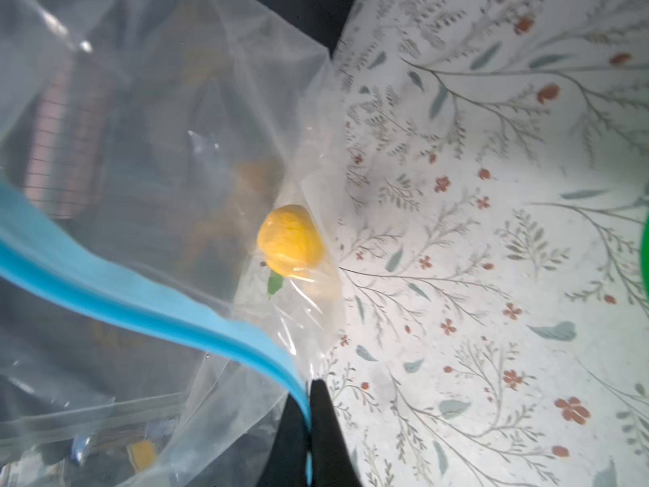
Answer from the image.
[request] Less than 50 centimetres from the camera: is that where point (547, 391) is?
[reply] yep
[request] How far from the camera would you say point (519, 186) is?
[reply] 25 centimetres
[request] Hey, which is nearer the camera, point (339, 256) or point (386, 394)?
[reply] point (386, 394)
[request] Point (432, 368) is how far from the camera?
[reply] 28 centimetres
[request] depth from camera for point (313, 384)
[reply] 9 centimetres
